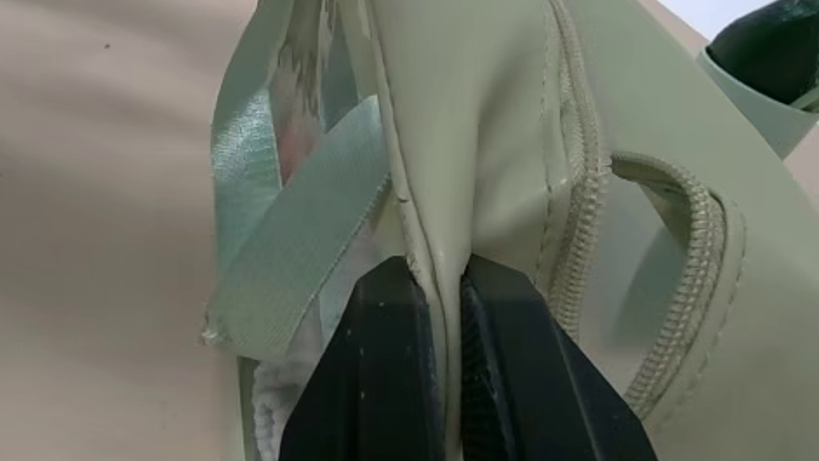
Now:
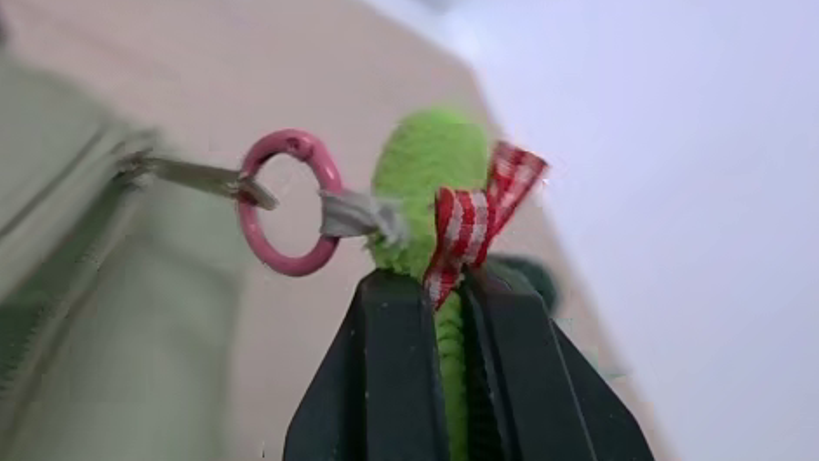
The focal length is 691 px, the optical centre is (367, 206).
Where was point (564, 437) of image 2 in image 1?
on the gripper
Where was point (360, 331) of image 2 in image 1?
on the gripper
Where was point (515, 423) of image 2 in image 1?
on the gripper
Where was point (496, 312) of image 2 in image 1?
on the gripper
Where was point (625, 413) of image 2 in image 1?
on the gripper
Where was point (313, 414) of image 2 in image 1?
on the gripper
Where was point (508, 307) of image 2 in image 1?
on the gripper
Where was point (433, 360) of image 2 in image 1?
on the gripper
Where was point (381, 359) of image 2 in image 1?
on the gripper
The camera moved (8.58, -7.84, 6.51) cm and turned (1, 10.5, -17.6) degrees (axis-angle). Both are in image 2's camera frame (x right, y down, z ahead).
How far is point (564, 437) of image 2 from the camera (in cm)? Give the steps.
Same point in image 1: it moves with the camera, so can't triangulate
Estimated depth: about 6.4 cm
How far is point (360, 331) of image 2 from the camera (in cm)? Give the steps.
Same point in image 1: it moves with the camera, so can't triangulate
Estimated depth: about 7.5 cm
